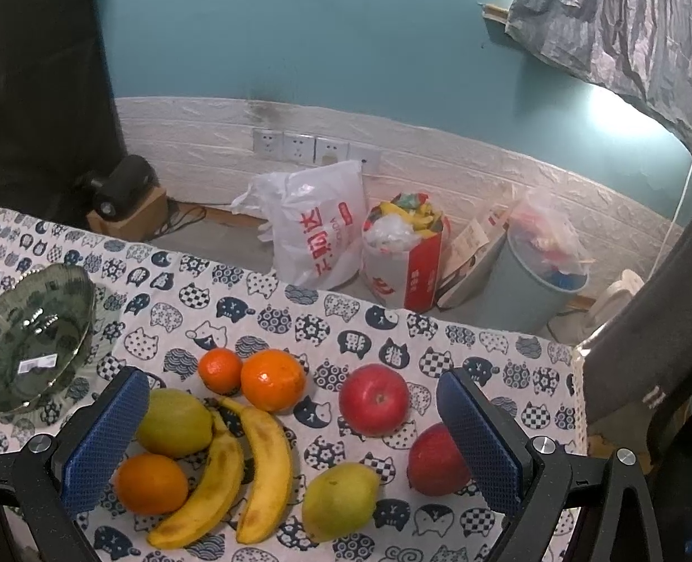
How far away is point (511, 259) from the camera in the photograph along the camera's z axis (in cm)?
70.6

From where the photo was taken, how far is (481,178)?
0.785 metres

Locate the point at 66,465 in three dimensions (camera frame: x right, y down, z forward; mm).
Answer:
(-64, 46, 53)

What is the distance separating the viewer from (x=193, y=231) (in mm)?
1015

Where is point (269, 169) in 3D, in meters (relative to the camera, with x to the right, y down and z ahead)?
(-0.208, -0.309, 0.904)

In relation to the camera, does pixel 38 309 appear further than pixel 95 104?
No

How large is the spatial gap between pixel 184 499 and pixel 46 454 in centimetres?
24.5

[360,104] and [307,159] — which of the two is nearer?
[360,104]

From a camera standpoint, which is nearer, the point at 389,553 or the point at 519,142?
the point at 389,553

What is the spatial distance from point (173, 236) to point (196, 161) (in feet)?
0.839

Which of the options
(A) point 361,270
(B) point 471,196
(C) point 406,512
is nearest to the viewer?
(C) point 406,512

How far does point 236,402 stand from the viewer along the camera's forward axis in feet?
1.060

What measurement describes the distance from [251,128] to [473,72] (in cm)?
57.4

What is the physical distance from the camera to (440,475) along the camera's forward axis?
262 millimetres

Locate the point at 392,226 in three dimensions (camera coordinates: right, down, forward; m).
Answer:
(0.098, -0.113, 0.713)

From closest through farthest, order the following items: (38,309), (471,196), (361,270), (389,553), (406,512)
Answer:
(389,553) → (406,512) → (38,309) → (471,196) → (361,270)

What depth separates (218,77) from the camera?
72.5 cm

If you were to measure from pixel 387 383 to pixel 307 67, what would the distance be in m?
0.701

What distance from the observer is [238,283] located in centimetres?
41.5

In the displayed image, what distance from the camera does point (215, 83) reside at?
29.02 inches

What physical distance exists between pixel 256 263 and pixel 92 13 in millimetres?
932

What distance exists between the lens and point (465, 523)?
27.2cm

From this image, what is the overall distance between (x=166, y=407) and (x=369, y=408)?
0.186 m
